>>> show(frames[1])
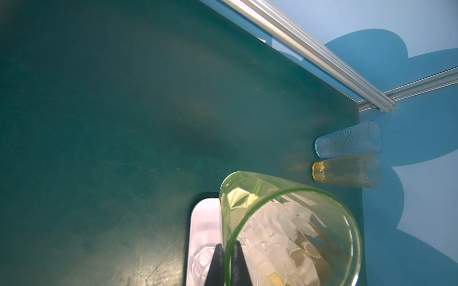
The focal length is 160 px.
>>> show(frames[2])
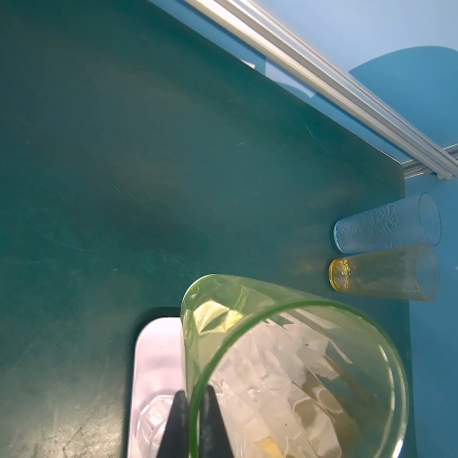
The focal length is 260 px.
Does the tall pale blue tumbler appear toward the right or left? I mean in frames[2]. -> right
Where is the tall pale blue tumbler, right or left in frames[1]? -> right
